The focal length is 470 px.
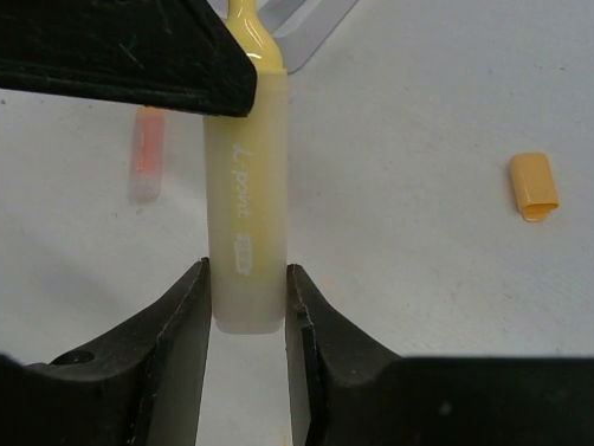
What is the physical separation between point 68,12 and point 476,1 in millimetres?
398

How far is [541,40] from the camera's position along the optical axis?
14.94 inches

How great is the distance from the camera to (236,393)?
0.289m

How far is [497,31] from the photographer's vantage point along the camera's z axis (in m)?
0.389

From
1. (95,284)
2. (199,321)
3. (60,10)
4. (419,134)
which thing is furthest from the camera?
(419,134)

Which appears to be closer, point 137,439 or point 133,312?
point 137,439

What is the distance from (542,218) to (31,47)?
312 millimetres

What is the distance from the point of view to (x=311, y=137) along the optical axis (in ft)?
1.193

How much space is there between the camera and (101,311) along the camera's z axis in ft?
1.054

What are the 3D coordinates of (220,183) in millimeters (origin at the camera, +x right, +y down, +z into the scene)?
(-22, -11, 130)

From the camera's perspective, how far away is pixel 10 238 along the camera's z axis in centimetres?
35.5

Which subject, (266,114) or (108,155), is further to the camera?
(108,155)

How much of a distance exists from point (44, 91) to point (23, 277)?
299 millimetres

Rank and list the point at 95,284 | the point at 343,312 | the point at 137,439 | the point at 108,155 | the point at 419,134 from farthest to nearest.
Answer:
the point at 108,155, the point at 419,134, the point at 95,284, the point at 343,312, the point at 137,439

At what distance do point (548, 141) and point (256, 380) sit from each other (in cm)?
26.4

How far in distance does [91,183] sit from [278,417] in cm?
23.4

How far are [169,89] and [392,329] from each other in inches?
9.12

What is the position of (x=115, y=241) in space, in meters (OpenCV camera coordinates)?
(-0.138, 0.014, 0.343)

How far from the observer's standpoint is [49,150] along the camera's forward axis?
0.388 metres

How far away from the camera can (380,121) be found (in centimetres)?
36.3

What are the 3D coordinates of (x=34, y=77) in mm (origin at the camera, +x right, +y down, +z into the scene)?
(-53, -30, 91)

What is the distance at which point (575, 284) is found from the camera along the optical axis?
11.67 inches

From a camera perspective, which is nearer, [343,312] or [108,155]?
[343,312]
